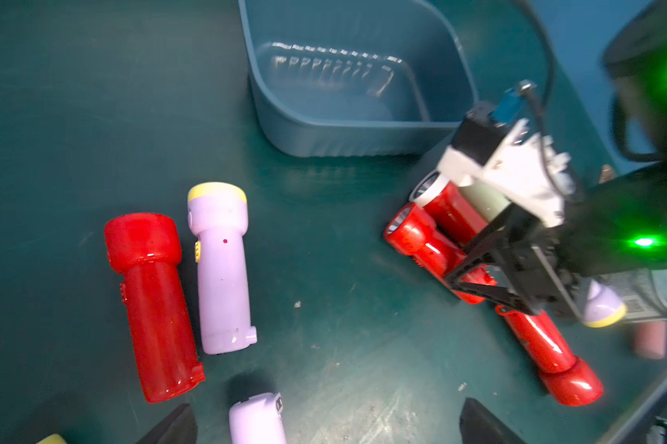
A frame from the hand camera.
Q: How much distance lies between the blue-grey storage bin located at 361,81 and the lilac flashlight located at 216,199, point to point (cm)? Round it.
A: Approximately 24cm.
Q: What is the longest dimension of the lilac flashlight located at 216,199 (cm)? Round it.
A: Approximately 11cm.
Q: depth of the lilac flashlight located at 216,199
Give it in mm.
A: Approximately 193mm.
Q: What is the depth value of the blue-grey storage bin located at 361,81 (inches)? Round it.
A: Approximately 13in.
